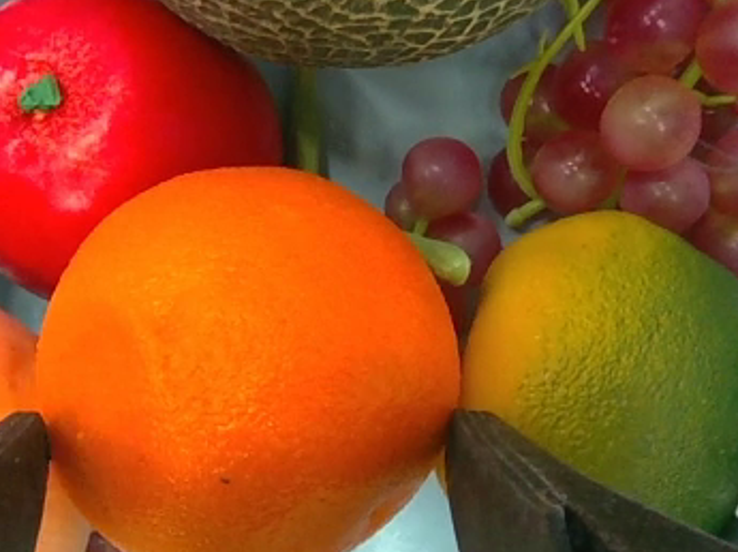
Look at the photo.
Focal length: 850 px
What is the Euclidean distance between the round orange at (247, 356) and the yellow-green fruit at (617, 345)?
0.066 m
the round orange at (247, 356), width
0.072 m
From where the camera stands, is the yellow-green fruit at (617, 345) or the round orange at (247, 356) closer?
The round orange
